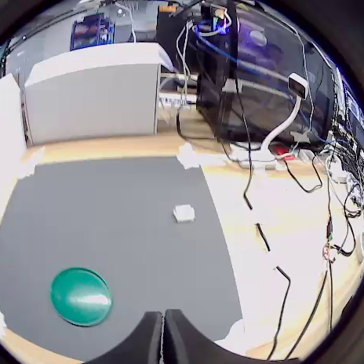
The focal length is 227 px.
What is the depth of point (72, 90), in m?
0.394
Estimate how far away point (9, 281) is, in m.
0.215
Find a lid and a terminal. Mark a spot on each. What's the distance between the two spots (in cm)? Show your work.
Lid: at (81, 295), depth ~ 22.8 cm
Terminal: at (184, 212), depth ~ 33.0 cm
Offset in the image plane ~ 16.5 cm
Depth offset = 33.0 - 22.8 = 10.2 cm
Straight-line distance = sqrt(offset in the image plane**2 + depth offset**2) = sqrt(16.5**2 + 10.2**2) = 19.4 cm
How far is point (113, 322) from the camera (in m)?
0.210
